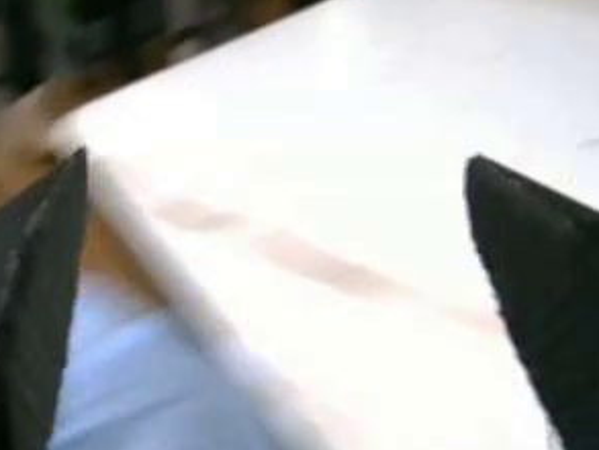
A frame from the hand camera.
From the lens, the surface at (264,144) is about 45.2 centimeters away.
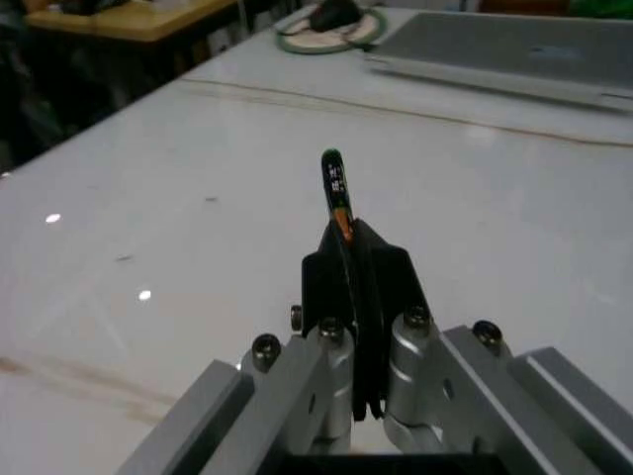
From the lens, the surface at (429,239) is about 24.7 centimeters away.
